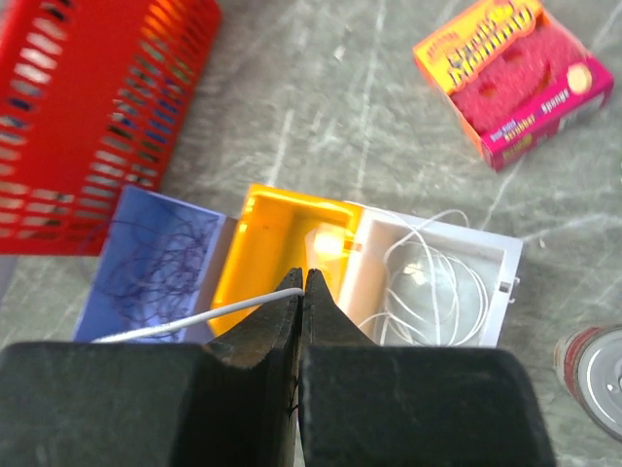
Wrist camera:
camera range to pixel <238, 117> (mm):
505
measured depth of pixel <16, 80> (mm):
344
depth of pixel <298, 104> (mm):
467
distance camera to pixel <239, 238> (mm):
366
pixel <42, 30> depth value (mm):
351
